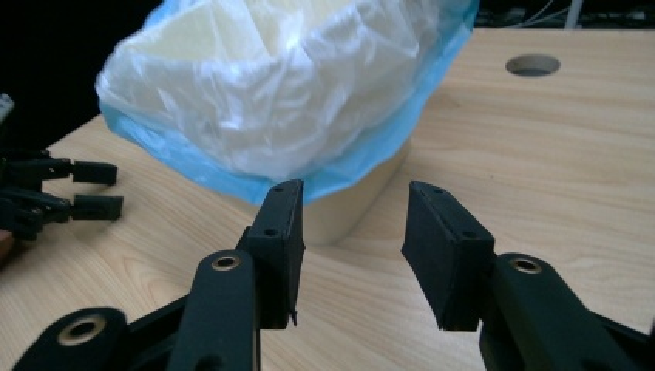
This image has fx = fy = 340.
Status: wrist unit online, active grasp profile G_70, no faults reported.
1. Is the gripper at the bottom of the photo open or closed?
The gripper is open.
2. For this image, determine the depth of the bin seen at (340,209).
0.232 m
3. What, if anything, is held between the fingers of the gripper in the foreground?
The gripper in the foreground is not holding anything.
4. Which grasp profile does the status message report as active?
The active grasp profile is G_70.
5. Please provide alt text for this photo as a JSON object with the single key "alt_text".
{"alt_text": "Black gripper fingers in front of a cream-coloured container lined with white and blue plastic, standing on a light wood-grain table."}
